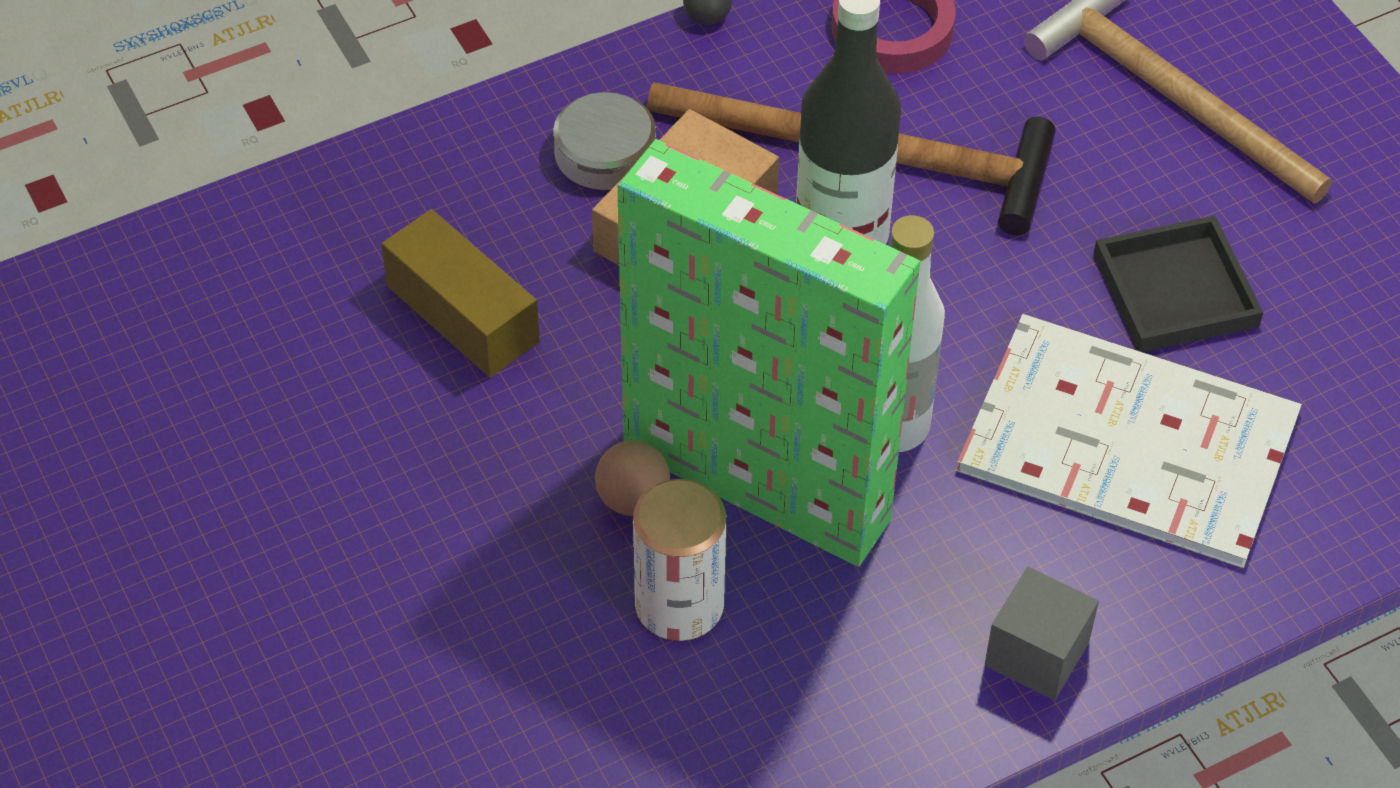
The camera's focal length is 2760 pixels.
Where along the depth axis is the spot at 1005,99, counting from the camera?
2.36 meters
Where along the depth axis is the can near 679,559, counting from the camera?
1.94 meters
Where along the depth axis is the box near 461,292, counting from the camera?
2.16 meters
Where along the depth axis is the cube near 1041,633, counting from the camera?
1.97 meters
